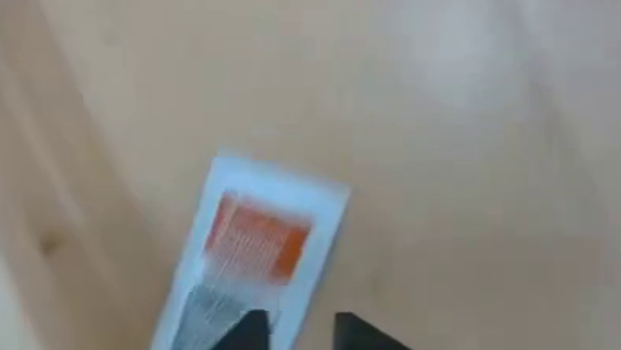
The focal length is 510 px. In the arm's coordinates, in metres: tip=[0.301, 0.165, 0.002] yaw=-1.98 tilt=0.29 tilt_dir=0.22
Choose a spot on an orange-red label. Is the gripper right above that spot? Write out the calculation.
Orange-red label: at (254, 247)
Where the gripper would land: (305, 321)
Offset right in the picture ~ -0.012 m
Offset up in the picture ~ 0.017 m
Picture right, in the arm's axes = (cos(yaw), sin(yaw)) = (cos(-1.98), sin(-1.98)) = (-0.398, -0.917)
Picture up, in the arm's axes = (-sin(yaw), cos(yaw)) = (0.917, -0.398)
Move = offset right * picture right + offset up * picture up = -0.012 * (-0.398, -0.917) + 0.017 * (0.917, -0.398) = (0.020, 0.004) m
Goal = tip + move = (0.301, 0.165) + (0.020, 0.004) = (0.321, 0.169) m
Length of the move = sqrt(0.020**2 + 0.004**2) = 0.02040 m
Lined up (within 0.02 m)? 0.02040 >= 0.02, so no
